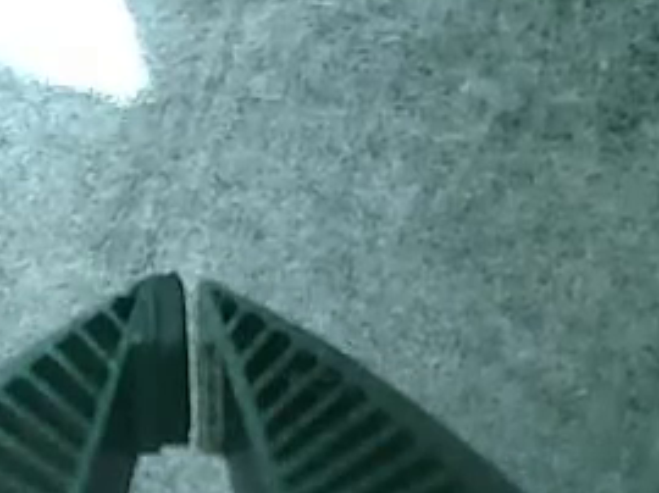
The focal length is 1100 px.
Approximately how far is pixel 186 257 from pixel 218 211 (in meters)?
0.012

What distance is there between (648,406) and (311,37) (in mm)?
107

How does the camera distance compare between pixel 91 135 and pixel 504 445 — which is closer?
pixel 91 135

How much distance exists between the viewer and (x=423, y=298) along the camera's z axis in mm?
234

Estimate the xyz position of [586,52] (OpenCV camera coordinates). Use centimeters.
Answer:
(5.1, -3.8, 21.9)

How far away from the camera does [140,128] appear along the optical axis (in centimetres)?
22.0

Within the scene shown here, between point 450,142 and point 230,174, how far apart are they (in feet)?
0.148

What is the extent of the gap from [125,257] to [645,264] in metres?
0.108

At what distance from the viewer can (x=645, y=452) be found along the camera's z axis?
24.9 cm

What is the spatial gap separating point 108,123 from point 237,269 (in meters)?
0.041

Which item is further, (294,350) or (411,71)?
(411,71)

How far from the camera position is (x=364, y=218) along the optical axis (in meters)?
0.228

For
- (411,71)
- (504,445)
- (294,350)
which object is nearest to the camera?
(294,350)

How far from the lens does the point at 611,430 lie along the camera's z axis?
0.811 ft

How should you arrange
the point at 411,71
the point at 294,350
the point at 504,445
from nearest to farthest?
the point at 294,350 < the point at 411,71 < the point at 504,445

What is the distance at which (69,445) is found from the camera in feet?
0.336

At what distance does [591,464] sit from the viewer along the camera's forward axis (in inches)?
9.83

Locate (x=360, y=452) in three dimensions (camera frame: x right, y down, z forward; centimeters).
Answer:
(0.3, 1.9, 10.3)

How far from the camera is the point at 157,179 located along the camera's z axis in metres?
0.224

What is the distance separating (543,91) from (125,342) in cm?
12.7

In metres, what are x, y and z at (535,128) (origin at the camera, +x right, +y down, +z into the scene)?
(0.041, -0.024, 0.223)

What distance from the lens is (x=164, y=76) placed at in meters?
0.217

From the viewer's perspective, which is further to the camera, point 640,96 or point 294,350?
point 640,96
